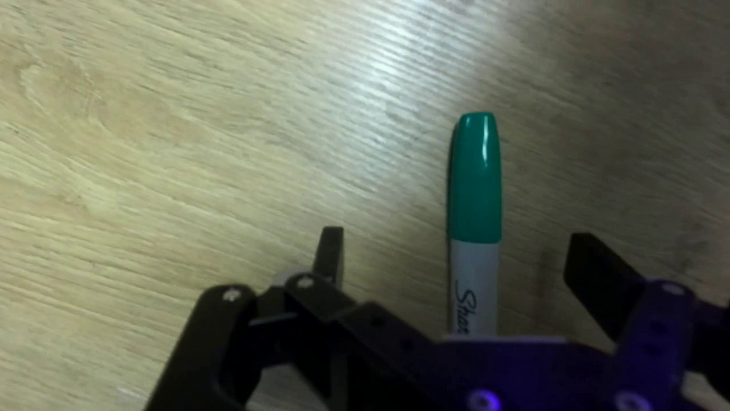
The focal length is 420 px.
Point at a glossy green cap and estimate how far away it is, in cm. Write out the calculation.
Pixel: (475, 173)
Edges: (475, 113), (475, 242)
Span in pixels = 242 − 113 = 129 px
True span ≈ 5.0 cm
Distance = focal length × true span ÷ span in pixels = 420 × 5.0 ÷ 129 = 16.3 cm
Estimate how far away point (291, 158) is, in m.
0.18
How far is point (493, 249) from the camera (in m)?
0.16
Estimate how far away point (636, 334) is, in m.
0.09
